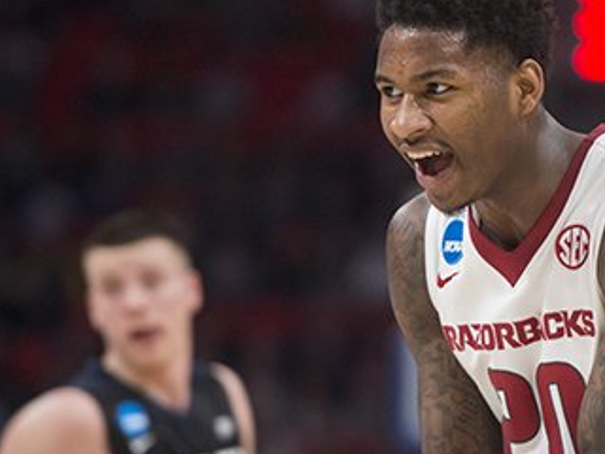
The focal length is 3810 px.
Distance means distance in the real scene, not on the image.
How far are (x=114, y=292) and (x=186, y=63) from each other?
17.0 metres

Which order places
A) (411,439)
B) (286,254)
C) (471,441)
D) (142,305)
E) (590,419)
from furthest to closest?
1. (286,254)
2. (411,439)
3. (142,305)
4. (471,441)
5. (590,419)

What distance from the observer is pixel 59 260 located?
78.7 feet

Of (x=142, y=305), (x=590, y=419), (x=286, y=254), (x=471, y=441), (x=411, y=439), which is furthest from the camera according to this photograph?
(x=286, y=254)

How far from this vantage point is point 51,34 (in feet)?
90.2

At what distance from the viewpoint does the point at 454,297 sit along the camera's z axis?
6904mm

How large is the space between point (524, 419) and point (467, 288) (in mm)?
262

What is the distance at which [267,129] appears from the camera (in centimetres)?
2634

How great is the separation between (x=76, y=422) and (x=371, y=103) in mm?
17498

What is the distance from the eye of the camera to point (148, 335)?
1005 centimetres

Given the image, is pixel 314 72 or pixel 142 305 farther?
pixel 314 72

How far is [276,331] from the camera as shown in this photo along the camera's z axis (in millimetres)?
23600

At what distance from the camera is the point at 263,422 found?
22.7 m

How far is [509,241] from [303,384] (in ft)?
54.8

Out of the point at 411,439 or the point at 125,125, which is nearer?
the point at 411,439

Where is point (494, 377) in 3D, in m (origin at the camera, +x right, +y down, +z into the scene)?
(0.34, 0.27, 6.83)

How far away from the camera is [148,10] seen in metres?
27.9

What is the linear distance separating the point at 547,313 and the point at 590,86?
14141 millimetres

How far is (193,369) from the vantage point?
415 inches

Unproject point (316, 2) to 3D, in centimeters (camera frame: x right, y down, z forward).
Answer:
(11, -167, 2847)

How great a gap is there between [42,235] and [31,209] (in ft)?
0.97

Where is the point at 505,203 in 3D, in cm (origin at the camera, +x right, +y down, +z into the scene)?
(35, -4, 662)
